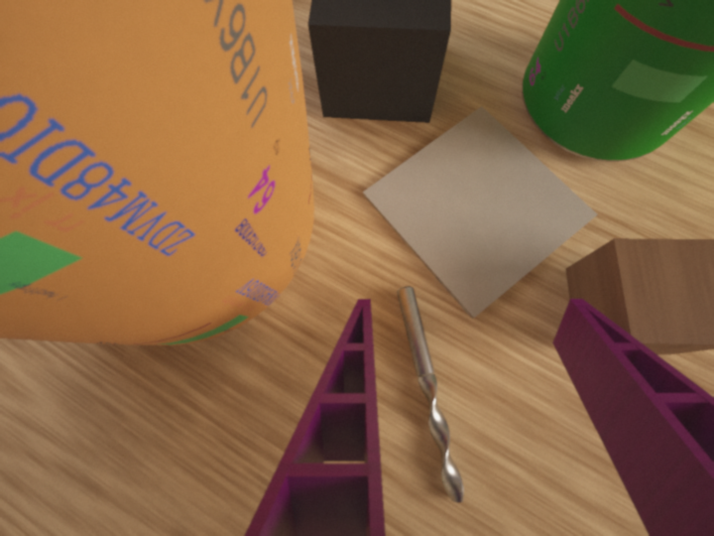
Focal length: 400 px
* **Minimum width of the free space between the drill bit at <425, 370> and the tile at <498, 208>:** 8 millimetres
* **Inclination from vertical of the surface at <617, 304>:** 0°
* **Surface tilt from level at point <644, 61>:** 90°
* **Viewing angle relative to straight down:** 17°
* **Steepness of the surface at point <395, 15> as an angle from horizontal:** 0°
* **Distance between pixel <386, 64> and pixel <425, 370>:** 90 millimetres
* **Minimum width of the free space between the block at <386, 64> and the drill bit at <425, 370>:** 61 millimetres
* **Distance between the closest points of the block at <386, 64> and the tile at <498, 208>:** 7 millimetres
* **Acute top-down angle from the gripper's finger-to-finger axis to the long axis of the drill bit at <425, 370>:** 79°
